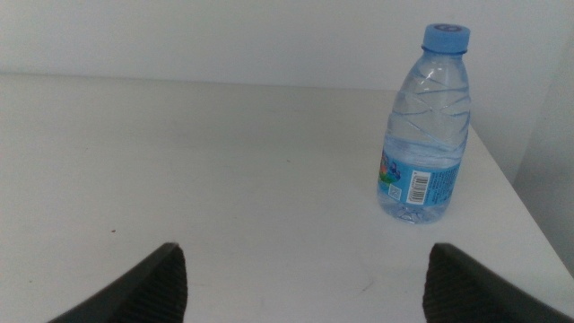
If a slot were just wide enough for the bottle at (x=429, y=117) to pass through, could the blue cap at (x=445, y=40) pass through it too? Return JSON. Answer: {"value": "yes"}
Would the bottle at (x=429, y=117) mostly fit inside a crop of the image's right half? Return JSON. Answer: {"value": "yes"}
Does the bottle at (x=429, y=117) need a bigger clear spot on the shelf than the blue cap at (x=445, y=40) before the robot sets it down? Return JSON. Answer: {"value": "yes"}
